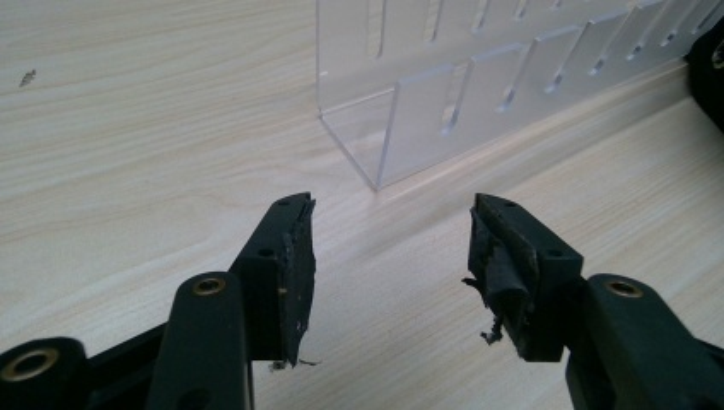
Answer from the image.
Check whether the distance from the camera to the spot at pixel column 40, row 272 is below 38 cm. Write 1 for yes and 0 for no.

1

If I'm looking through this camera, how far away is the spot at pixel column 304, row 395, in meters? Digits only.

0.138

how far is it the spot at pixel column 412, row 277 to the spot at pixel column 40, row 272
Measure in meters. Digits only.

0.159

